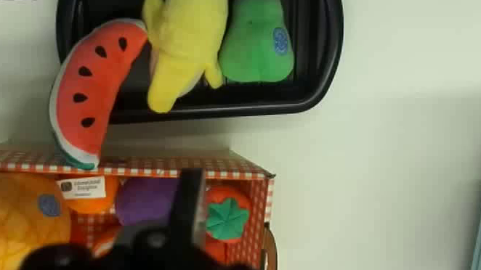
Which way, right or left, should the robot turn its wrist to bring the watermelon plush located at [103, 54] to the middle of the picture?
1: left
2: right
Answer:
1
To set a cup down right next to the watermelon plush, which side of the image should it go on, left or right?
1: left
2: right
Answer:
1
